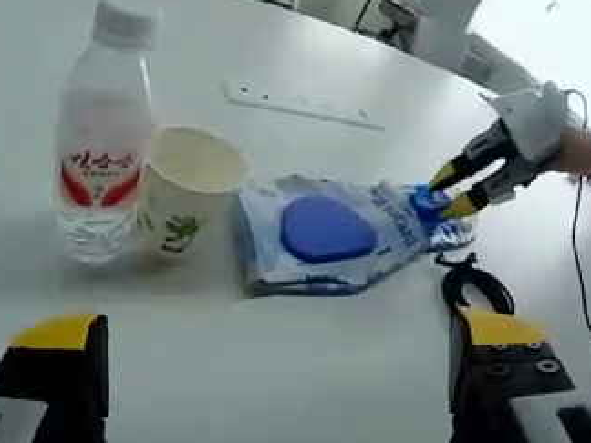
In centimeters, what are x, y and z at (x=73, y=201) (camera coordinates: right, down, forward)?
(-12.6, -0.7, 19.3)

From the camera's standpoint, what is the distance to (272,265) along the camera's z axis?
30.5 centimetres

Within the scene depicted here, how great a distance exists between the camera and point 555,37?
77.21 inches

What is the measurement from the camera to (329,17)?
3.155 m

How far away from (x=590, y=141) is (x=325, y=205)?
0.310 metres

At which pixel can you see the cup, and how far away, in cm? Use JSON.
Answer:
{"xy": [183, 190], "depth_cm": 21.8}

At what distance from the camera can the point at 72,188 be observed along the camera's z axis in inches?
7.34

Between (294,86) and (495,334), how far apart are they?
1.857 ft

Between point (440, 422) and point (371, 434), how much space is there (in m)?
0.071

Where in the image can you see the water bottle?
[103,154]

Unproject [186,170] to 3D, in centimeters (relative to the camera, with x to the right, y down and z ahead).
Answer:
(-8.0, -3.6, 27.3)

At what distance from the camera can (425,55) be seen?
148.1 centimetres

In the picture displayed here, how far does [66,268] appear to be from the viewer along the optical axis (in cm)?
22.9

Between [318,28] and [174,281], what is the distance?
930mm

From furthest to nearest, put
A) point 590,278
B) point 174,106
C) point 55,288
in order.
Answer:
point 590,278 > point 174,106 > point 55,288

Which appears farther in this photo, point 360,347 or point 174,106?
point 174,106

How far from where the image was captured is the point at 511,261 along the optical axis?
0.506 m

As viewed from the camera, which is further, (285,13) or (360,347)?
(285,13)

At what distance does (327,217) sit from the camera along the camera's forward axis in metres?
0.380

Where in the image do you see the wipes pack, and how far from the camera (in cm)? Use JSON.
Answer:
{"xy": [327, 237], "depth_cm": 35.9}
